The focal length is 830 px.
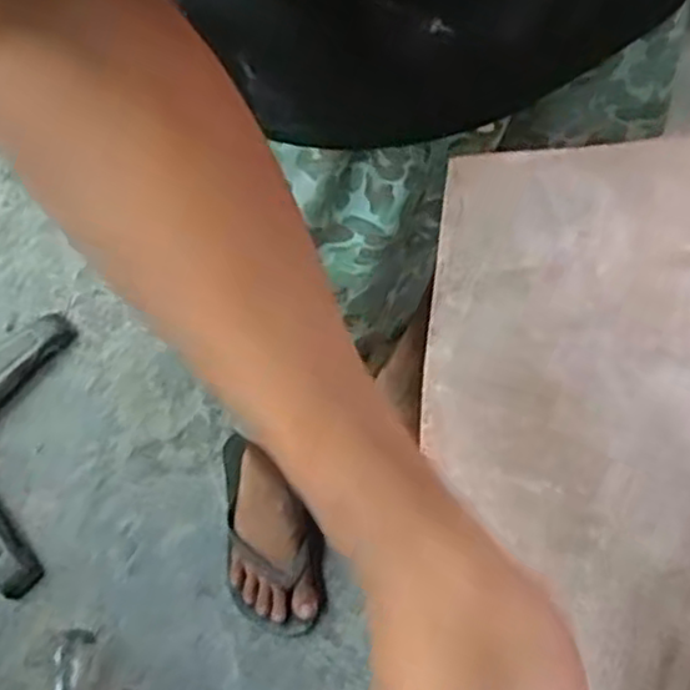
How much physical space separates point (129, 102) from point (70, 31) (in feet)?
0.091

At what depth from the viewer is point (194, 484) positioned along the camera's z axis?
1.166 m

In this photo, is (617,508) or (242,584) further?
(242,584)

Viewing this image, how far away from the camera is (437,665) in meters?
0.244

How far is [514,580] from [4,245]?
4.066ft

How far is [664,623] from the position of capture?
37.9 cm

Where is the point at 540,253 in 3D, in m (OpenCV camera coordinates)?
(0.108, -0.050, 0.451)

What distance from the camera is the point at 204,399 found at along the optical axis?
3.982ft

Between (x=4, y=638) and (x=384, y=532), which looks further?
(x=4, y=638)

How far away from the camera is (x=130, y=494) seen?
45.93 inches

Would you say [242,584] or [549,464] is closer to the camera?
[549,464]

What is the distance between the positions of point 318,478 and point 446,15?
28.0 centimetres

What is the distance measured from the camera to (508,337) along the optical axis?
43.1 centimetres

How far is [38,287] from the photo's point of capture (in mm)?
1287

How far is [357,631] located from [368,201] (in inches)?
27.24

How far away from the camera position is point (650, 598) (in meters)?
0.383

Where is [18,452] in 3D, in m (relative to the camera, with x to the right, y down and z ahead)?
(-0.456, 0.151, 1.183)

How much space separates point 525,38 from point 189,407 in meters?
0.860

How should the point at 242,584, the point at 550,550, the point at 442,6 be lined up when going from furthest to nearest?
the point at 242,584 > the point at 442,6 > the point at 550,550

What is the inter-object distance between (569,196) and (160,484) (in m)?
0.847

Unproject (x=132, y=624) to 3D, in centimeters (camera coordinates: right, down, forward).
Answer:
(-27.7, 36.8, 109.9)

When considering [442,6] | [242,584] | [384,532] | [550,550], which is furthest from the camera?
[242,584]

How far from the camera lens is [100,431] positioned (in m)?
1.199
